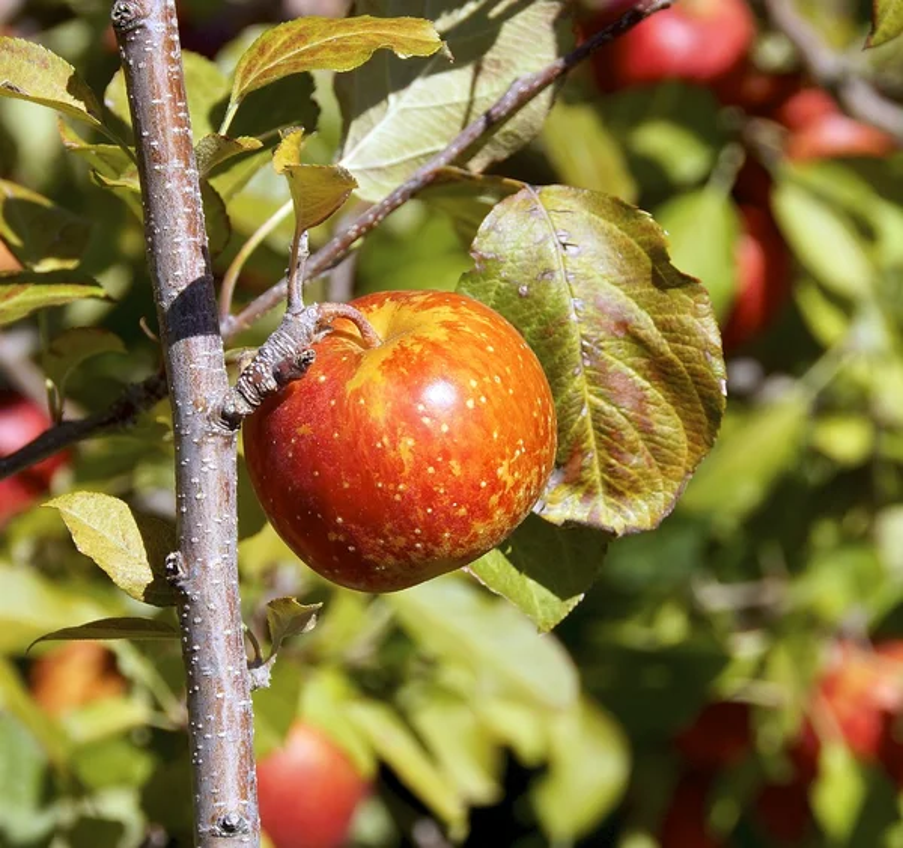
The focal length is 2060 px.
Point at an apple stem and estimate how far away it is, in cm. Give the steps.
Location: (351, 317)
Edges: (321, 303), (381, 339)
Span in pixels = sqrt((381 - 321)^2 + (339 - 303)^2) = 70 px
Physical span: about 1.6 cm
Distance = focal length * physical span / span in pixels = 2060 * 1.6 / 70 = 47.1 cm
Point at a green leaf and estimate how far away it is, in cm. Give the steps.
Location: (607, 348)
Edges: (550, 189), (664, 514)
Span in pixels = sqrt((664 - 550)^2 + (514 - 189)^2) = 344 px
Physical span: about 8.4 cm
Distance = focal length * physical span / span in pixels = 2060 * 8.4 / 344 = 50.3 cm
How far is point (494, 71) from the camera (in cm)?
54.4
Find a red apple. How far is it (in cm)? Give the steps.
Location: (407, 442)
Edges: (283, 538), (524, 345)
Span in pixels = sqrt((524 - 283)^2 + (538 - 345)^2) = 309 px
Physical span: about 6.9 cm
Distance = focal length * physical span / span in pixels = 2060 * 6.9 / 309 = 46.0 cm
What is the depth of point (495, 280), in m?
0.501
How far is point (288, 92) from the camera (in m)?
0.564
